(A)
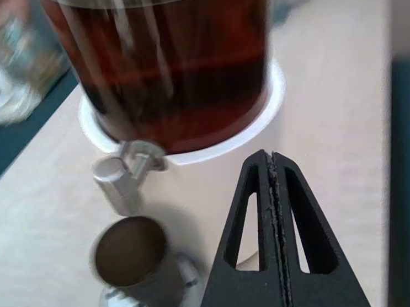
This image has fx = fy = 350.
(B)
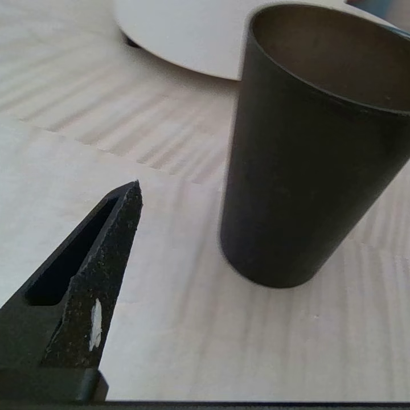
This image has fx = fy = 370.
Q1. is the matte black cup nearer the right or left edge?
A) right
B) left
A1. A

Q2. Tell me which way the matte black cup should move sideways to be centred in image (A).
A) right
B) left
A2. A

